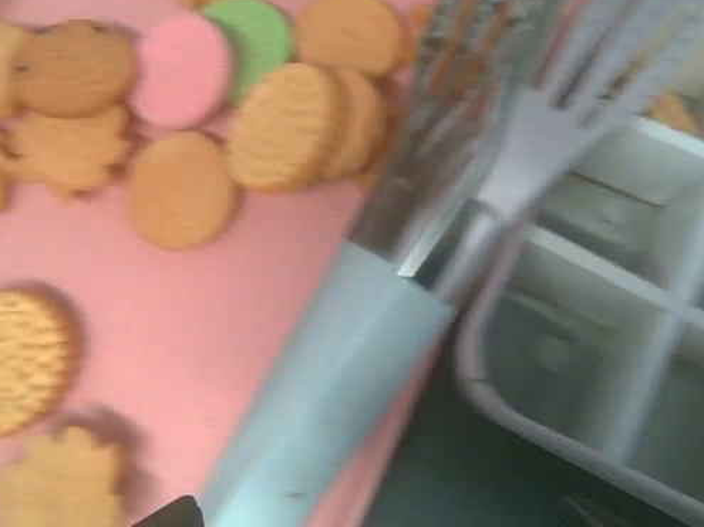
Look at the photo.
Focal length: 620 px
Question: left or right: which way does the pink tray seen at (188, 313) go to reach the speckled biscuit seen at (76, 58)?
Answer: Left.

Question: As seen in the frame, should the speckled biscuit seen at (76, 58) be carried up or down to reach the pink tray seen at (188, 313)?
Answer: Down.

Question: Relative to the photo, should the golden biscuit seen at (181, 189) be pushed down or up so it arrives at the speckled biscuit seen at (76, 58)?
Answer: Up.

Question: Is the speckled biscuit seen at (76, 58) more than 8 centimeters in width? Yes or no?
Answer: No.

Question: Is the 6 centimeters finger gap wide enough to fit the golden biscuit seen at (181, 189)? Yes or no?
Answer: Yes.

